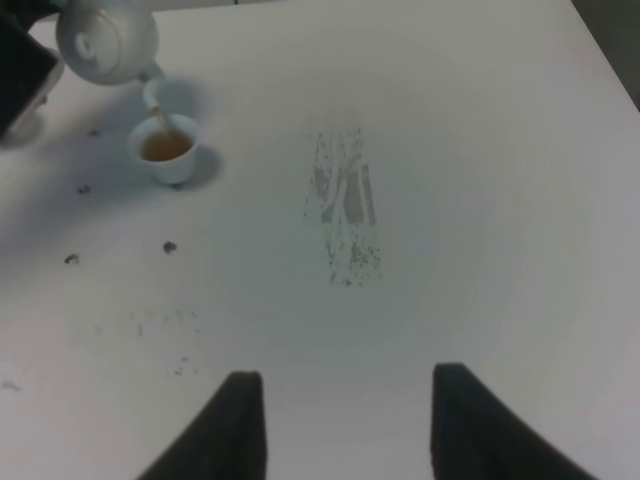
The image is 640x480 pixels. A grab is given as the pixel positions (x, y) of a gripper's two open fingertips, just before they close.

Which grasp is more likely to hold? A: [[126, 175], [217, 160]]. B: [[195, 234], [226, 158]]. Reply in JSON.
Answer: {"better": "A", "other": "slips"}

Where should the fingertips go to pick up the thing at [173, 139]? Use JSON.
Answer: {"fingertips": [[123, 174], [217, 149]]}

